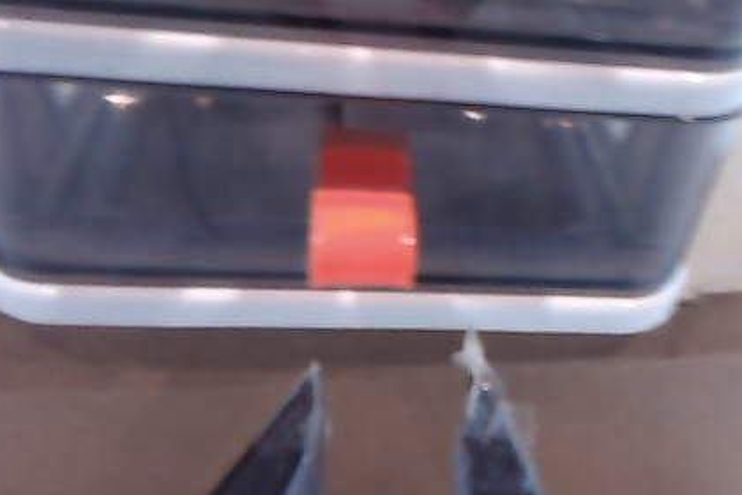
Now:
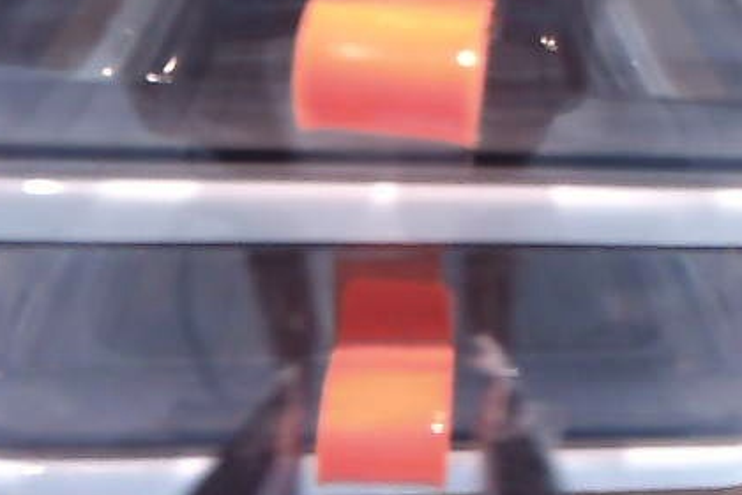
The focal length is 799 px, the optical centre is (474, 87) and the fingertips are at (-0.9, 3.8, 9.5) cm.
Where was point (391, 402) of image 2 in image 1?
[368, 221]
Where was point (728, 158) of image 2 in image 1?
[618, 40]
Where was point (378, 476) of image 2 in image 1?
[360, 278]
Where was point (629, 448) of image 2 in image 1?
[550, 295]
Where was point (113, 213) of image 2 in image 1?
[147, 54]
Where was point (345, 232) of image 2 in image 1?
[330, 84]
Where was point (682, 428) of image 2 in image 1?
[591, 281]
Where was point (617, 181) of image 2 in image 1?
[534, 54]
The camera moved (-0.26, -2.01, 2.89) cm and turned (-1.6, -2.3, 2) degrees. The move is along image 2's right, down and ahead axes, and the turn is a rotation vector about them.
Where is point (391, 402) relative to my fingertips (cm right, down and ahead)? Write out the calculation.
Match in image 1: (368, 221)
Lens distortion: small
Corrected for the turn = (368, 221) rotated by (1.6, 2.3, -2) degrees = (405, 201)
Disparity in y = 201 − 402 = -201 px
Pixels from centre = 201 − 87 = 114 px
Depth = (focal length × move down − pixels from centre × move ahead) / disparity = (799 × (-2.01) − 114 × 2.89) / (-201) = (-1605.99 − 329.46) / (-201) = -1935.45 / (-201) = 9.6 cm
Right of the camera = (x − centre x) × depth / focal length = (391 − 474) × 9.6 / 799 = -1.0 cm
Down from the camera = (y − centre y) × depth / focal length = (402 − 87) × 9.6 / 799 = 3.8 cm
Offset = (right, down, depth) − fingertips = (-1.0, 3.8, 9.6) − (-0.9, 3.8, 9.5) = (-0.1, 0.0, 0.1) cm
Would the fingertips close on that exact spot? yes
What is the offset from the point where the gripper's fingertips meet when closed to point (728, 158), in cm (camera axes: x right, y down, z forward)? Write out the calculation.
Match in image 1: (618, 40)
Lens distortion: small
Corrected for the turn = (618, 40) rotated by (1.6, 2.3, -2) degrees = (650, 11)
Disparity in y = 11 − 158 = -147 px
Pixels from centre = 11 − 87 = -76 px
Depth = (focal length × move down − pixels from centre × move ahead) / disparity = (799 × (-2.01) − (-76) × 2.89) / (-147) = (-1605.99 − (-219.64)) / (-147) = -1386.35 / (-147) = 9.4 cm
Right of the camera = (x − centre x) × depth / focal length = (728 − 474) × 9.4 / 799 = 3.0 cm
Down from the camera = (y − centre y) × depth / focal length = (158 − 87) × 9.4 / 799 = 0.8 cm
Offset = (right, down, depth) − fingertips = (3.0, 0.8, 9.4) − (-0.9, 3.8, 9.5) = (3.9, -3.0, -0.1) cm
Would the fingertips close on that exact spot? no
